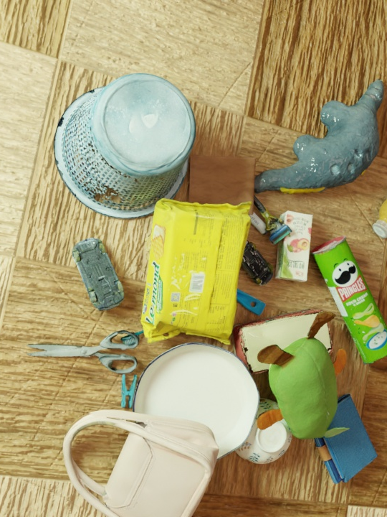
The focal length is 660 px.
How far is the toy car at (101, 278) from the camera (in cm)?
106.8
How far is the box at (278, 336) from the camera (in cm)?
115.7
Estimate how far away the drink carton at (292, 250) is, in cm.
119.3
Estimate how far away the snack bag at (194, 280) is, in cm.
107.4
